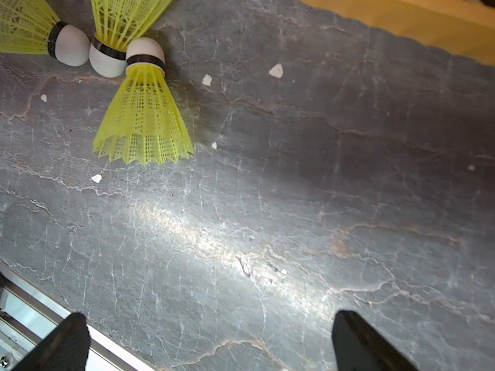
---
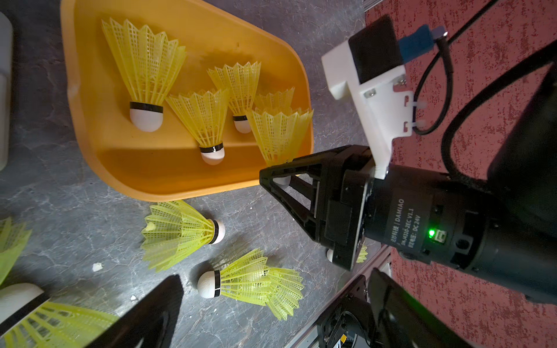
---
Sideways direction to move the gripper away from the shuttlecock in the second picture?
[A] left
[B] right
B
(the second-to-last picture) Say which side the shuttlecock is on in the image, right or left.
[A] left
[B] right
A
